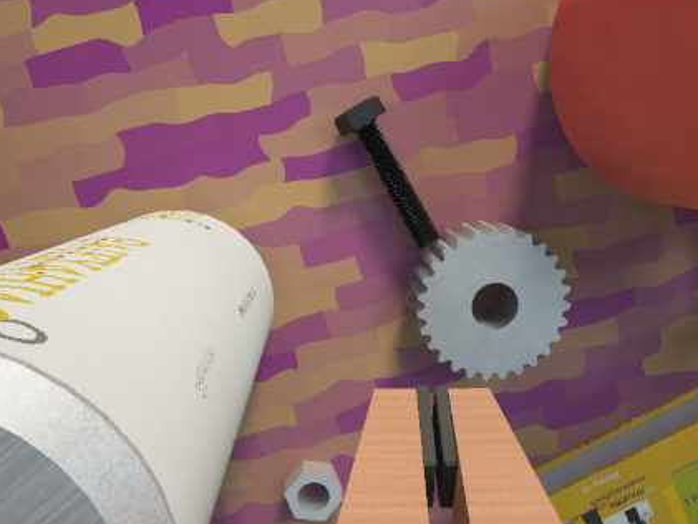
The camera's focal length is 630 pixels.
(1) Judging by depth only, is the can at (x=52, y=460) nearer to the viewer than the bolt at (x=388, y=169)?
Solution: Yep
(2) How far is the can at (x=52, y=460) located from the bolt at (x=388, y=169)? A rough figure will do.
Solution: 0.13 metres
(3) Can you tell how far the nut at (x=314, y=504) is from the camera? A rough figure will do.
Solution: 0.20 metres
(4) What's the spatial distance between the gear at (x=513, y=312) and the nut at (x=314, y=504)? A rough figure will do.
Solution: 0.09 metres
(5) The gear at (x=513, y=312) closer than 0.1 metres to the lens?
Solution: Nope
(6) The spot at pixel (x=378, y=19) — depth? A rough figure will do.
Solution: 0.18 metres
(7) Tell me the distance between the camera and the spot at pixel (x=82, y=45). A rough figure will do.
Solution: 0.18 metres
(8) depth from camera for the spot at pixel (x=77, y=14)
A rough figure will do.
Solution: 0.18 metres
